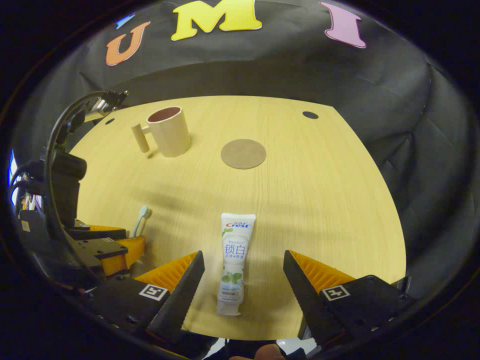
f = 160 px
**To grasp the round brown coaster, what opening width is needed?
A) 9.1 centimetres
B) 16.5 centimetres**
A) 9.1 centimetres

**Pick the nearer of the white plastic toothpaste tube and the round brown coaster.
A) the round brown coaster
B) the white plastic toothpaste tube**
B) the white plastic toothpaste tube

